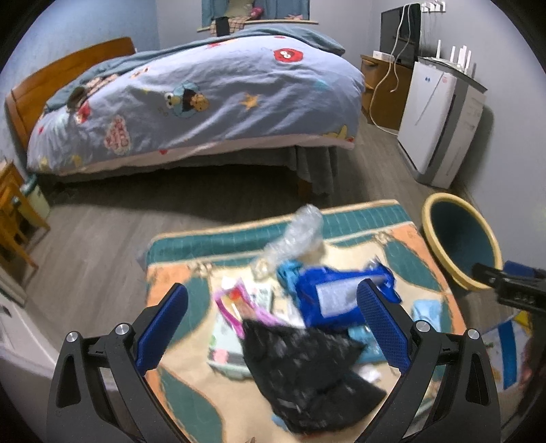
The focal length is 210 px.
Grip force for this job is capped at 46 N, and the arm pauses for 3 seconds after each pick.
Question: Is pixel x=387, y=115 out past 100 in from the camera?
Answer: no

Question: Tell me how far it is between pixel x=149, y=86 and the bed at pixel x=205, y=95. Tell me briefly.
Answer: Approximately 9 in.

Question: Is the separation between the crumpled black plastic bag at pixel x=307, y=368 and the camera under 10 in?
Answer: yes

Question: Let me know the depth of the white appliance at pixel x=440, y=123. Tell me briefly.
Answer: Maybe 23 in.

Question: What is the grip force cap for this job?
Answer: 46 N

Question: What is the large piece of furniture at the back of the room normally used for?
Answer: It is a bed, normally used for sleeping or resting.

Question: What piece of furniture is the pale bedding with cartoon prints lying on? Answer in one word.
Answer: Bed

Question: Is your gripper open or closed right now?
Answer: Your gripper is open, with its two fingers spread apart.

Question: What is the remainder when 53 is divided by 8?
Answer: The remainder is 5

